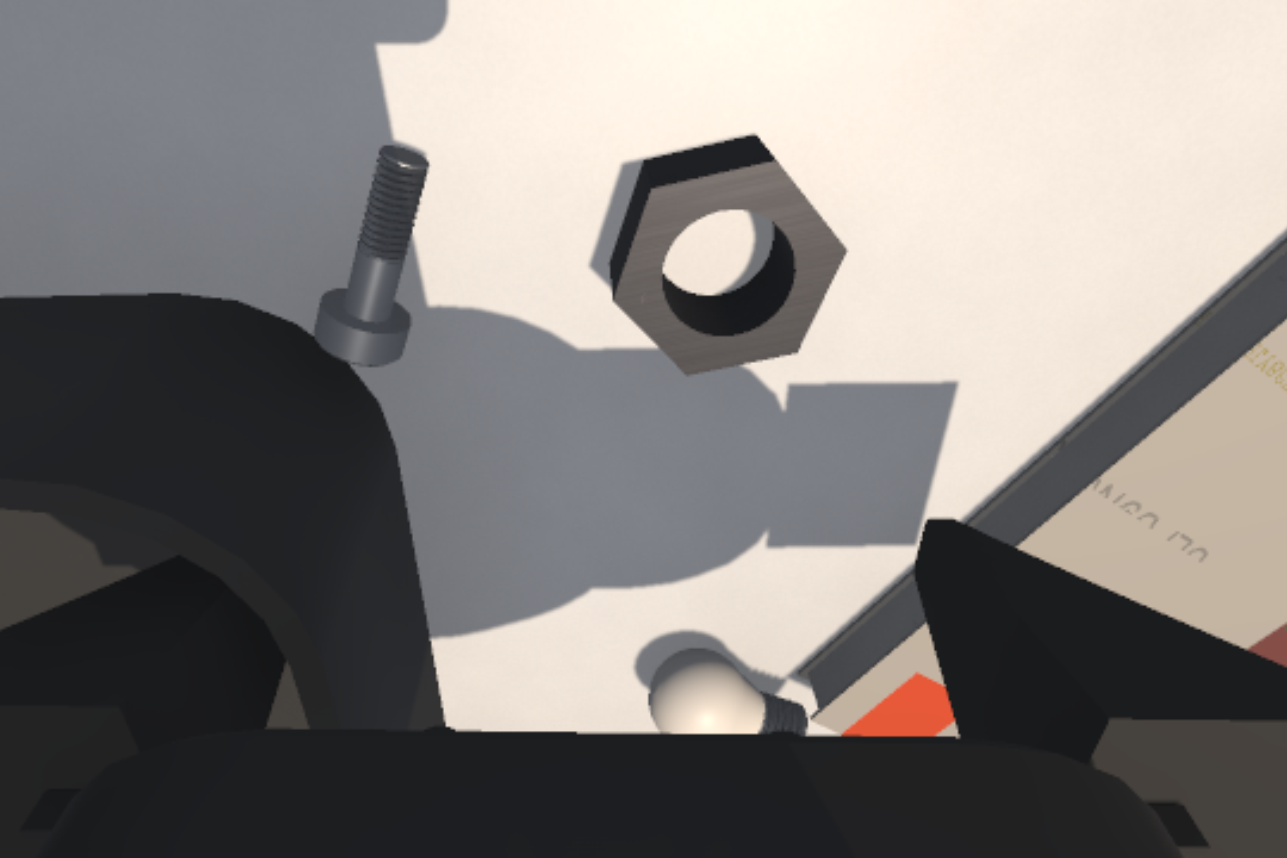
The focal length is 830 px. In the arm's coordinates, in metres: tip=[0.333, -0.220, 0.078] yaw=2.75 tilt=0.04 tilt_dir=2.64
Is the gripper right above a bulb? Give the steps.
Bulb: at (716, 699)
Where the gripper would land: (607, 450)
Offset right in the image ≈ 0.023 m
Offset up in the image ≈ -0.053 m
Image right, in the arm's axes = (cos(yaw), sin(yaw)) = (cos(2.75), sin(2.75)) = (-0.924, 0.382)
Image up, in the arm's axes = (-sin(yaw), cos(yaw)) = (-0.382, -0.924)
Move = offset right × image right + offset up × image up = 0.023 × (-0.924, 0.382) + (-0.053) × (-0.382, -0.924) = (-0.001, 0.058) m
New position = tip + move = (0.333, -0.220) + (-0.001, 0.058) = (0.332, -0.162) m
Length of the move = √((-0.001)² + 0.058²) = 0.058 m
Lined up (within 0.02 m)? 0.058 ≥ 0.02, so no
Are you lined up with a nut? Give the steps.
Nut: at (747, 308)
Where the gripper would land: (607, 450)
Offset right in the image ≈ 0.024 m
Offset up in the image ≈ 0.035 m
Image right, in the arm's axes = (cos(yaw), sin(yaw)) = (cos(2.75), sin(2.75)) = (-0.924, 0.382)
Image up, in the arm's axes = (-sin(yaw), cos(yaw)) = (-0.382, -0.924)
Move = offset right × image right + offset up × image up = 0.024 × (-0.924, 0.382) + 0.035 × (-0.382, -0.924) = (-0.036, -0.023) m
New position = tip + move = (0.333, -0.220) + (-0.036, -0.023) = (0.297, -0.243) m
Length of the move = √((-0.036)² + (-0.023)²) = 0.043 m
Lined up (within 0.02 m)? 0.043 ≥ 0.02, so no
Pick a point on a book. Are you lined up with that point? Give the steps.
Book: at (1188, 489)
Where the gripper would land: (607, 450)
Offset right in the image ≈ 0.111 m
Offset up in the image ≈ -0.001 m
Image right, in the arm's axes = (cos(yaw), sin(yaw)) = (cos(2.75), sin(2.75)) = (-0.924, 0.382)
Image up, in the arm's axes = (-sin(yaw), cos(yaw)) = (-0.382, -0.924)
Move = offset right × image right + offset up × image up = 0.111 × (-0.924, 0.382) + (-0.001) × (-0.382, -0.924) = (-0.102, 0.043) m
New position = tip + move = (0.333, -0.220) + (-0.102, 0.043) = (0.231, -0.177) m
Length of the move = √((-0.102)² + 0.043²) = 0.111 m
Lined up (within 0.02 m)? 0.111 ≥ 0.02, so no
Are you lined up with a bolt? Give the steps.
Bolt: at (377, 265)
Where the gripper would land: (607, 450)
Offset right in the image ≈ -0.038 m
Offset up in the image ≈ 0.044 m
Image right, in the arm's axes = (cos(yaw), sin(yaw)) = (cos(2.75), sin(2.75)) = (-0.924, 0.382)
Image up, in the arm's axes = (-sin(yaw), cos(yaw)) = (-0.382, -0.924)
Move = offset right × image right + offset up × image up = -0.038 × (-0.924, 0.382) + 0.044 × (-0.382, -0.924) = (0.018, -0.055) m
New position = tip + move = (0.333, -0.220) + (0.018, -0.055) = (0.351, -0.275) m
Length of the move = √(0.018² + (-0.055)²) = 0.058 m
Lined up (within 0.02 m)? 0.058 ≥ 0.02, so no
